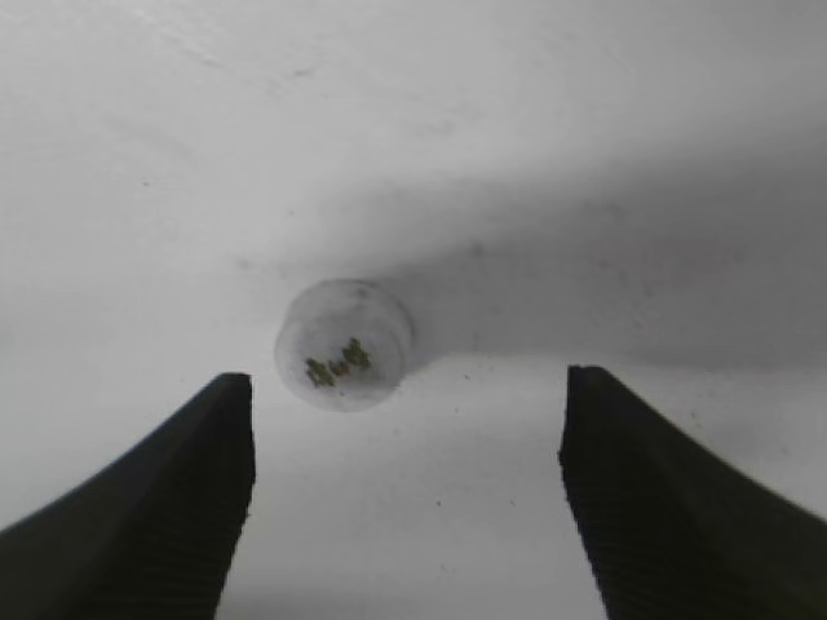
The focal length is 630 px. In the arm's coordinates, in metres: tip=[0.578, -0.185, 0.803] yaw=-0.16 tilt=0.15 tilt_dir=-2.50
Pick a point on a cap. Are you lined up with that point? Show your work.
Cap: pixel (345, 345)
Spot straight below the gripper: (422, 324)
Offset right in the image ~ -0.018 m
Offset up in the image ~ -0.006 m
Image right, in the arm's axes = (cos(yaw), sin(yaw)) = (cos(-0.16), sin(-0.16)) = (0.987, -0.159)
Image up, in the arm's axes = (-sin(yaw), cos(yaw)) = (0.159, 0.987)
Move = offset right * image right + offset up * image up = -0.018 * (0.987, -0.159) + (-0.006) * (0.159, 0.987) = (-0.019, -0.003) m
Target = tip + move = (0.578, -0.185) + (-0.019, -0.003) = (0.559, -0.188) m
Length of the move = sqrt((-0.019)**2 + (-0.003)**2) = 0.019 m
Lined up (within 0.02 m)? 0.019 < 0.02, so yes
